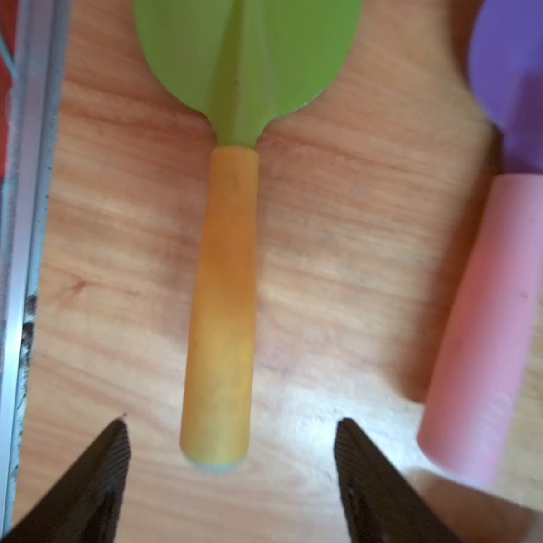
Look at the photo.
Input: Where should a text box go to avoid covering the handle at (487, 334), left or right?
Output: left
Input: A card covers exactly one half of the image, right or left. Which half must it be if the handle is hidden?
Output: right
